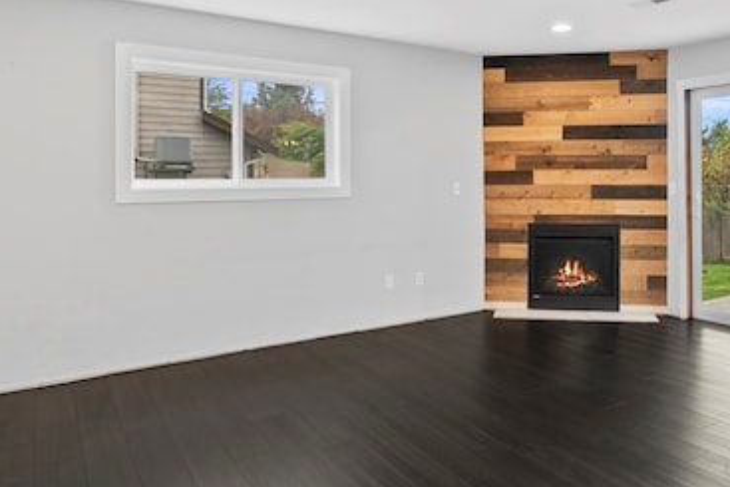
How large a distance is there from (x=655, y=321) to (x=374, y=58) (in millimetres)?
3396

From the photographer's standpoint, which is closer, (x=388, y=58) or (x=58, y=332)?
(x=58, y=332)

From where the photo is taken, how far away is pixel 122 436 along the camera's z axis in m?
3.24

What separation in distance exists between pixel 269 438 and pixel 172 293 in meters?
1.63

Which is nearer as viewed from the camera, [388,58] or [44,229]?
[44,229]

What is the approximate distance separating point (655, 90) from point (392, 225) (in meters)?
2.76

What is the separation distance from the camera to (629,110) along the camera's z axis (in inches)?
196

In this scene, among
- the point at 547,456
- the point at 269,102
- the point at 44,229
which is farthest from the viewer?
the point at 269,102

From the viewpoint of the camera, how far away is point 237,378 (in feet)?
13.1

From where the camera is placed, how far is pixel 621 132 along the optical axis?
5025 millimetres

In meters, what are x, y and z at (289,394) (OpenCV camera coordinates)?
(-0.41, 0.88, 3.65)

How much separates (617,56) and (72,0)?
436 cm

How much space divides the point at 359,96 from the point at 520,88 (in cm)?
165

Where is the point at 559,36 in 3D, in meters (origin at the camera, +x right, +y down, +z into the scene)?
(1.62, -1.73, 4.42)

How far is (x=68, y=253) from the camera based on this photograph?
400 centimetres

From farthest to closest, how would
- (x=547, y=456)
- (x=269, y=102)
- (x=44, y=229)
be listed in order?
(x=269, y=102)
(x=44, y=229)
(x=547, y=456)

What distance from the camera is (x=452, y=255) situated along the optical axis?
17.7 feet

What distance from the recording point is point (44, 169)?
3.89 meters

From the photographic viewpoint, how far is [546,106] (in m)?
5.24

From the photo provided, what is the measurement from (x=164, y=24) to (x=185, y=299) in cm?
192

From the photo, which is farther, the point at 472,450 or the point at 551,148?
the point at 551,148

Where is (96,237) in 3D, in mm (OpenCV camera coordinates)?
(-1687, -69, 4059)

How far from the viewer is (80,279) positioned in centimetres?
404
